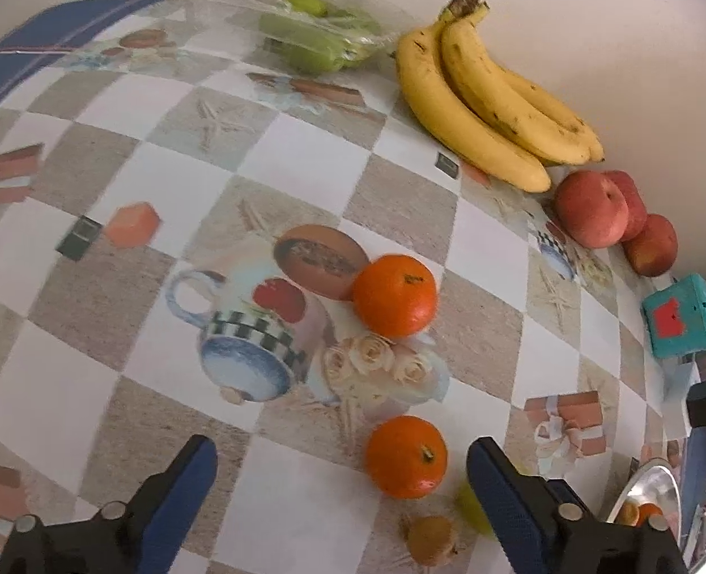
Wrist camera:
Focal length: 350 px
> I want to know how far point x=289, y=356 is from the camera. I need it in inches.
6.1 in.
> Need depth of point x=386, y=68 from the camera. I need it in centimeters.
29.7 cm.
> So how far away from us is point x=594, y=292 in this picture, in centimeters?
26.0 cm.
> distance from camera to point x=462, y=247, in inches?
8.5 in.
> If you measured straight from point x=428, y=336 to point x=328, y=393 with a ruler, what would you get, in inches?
2.5 in.
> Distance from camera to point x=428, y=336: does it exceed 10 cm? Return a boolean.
True
